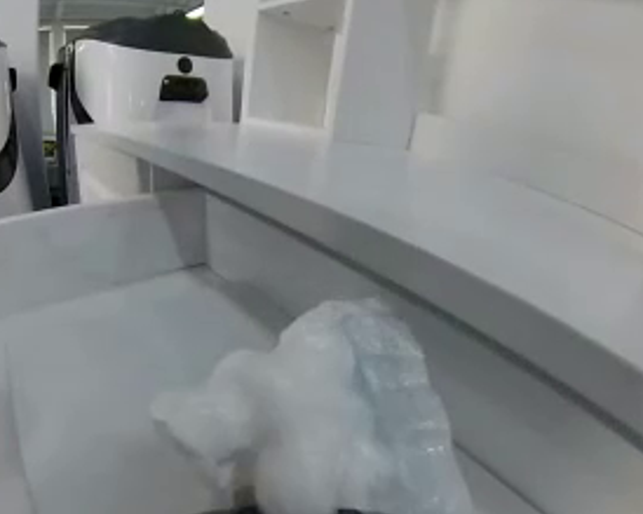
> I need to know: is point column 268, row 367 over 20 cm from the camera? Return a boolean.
False
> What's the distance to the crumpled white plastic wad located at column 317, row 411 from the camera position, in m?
It's 0.097 m away.
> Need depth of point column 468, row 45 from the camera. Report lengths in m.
Looks like 0.683 m.
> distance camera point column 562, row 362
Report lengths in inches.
Looks like 3.3 in.
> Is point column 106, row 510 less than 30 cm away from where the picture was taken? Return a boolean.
True
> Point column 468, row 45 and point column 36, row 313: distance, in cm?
That's roughly 83.9 cm.
